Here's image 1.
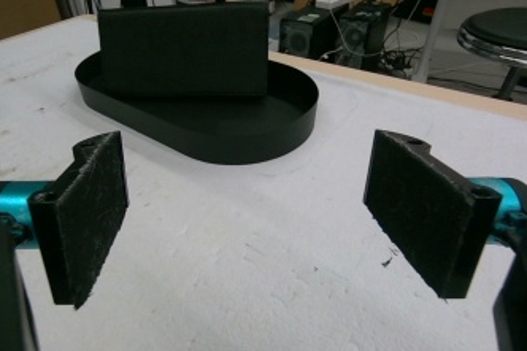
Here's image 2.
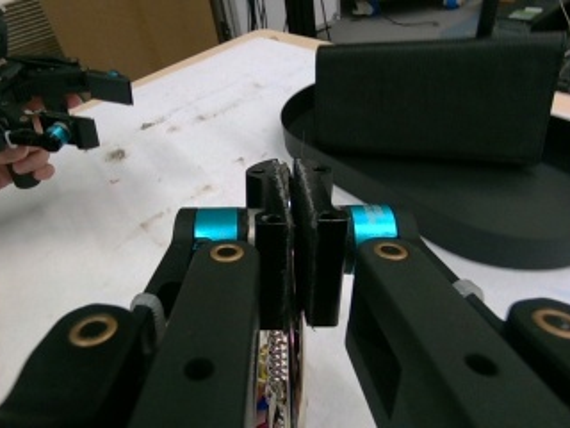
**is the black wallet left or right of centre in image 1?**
left

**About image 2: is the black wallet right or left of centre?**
right

